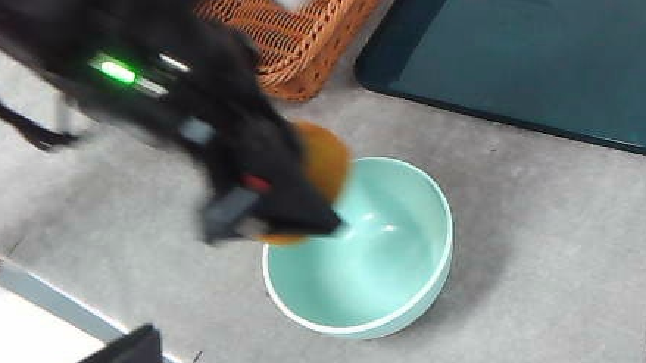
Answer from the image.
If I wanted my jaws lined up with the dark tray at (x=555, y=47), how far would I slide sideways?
Right 11.5 centimeters

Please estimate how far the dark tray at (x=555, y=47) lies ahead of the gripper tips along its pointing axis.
~40.7 centimeters

